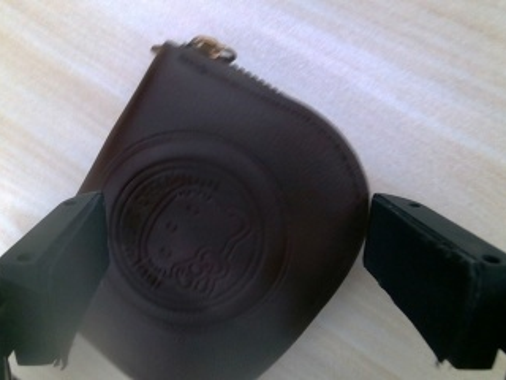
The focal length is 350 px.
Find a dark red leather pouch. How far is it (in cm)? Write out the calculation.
Location: (226, 174)
Edges: (92, 169), (324, 303)
Apparent size = √((324 - 92)² + (303 - 169)²) = 268 px
Real size ≈ 8.5 cm
Distance = focal length · real size / apparent size = 350 · 8.5 / 268 = 11.1 cm
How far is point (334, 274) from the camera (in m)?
0.102
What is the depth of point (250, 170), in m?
0.100
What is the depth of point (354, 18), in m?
0.114
